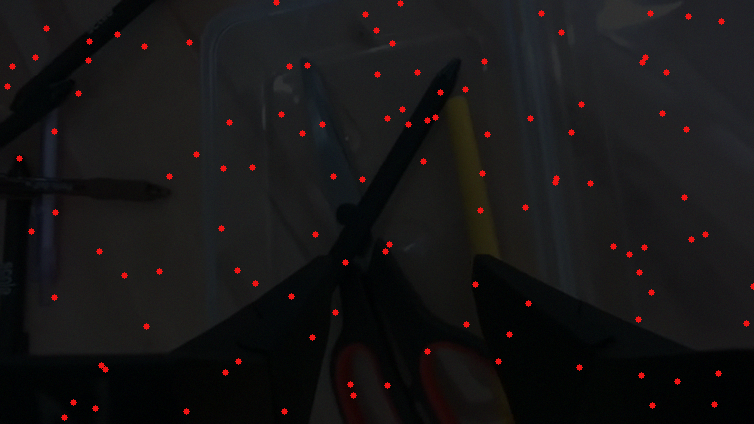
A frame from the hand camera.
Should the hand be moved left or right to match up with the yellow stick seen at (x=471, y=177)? Right!
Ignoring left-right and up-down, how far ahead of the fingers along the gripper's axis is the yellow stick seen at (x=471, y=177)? About 0.054 metres along the axis.
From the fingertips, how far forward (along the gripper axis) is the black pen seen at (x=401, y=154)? Approx. 0.064 metres.
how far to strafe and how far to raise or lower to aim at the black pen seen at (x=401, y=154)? 0.000 metres left and 0.022 metres up to line up with the black pen seen at (x=401, y=154).
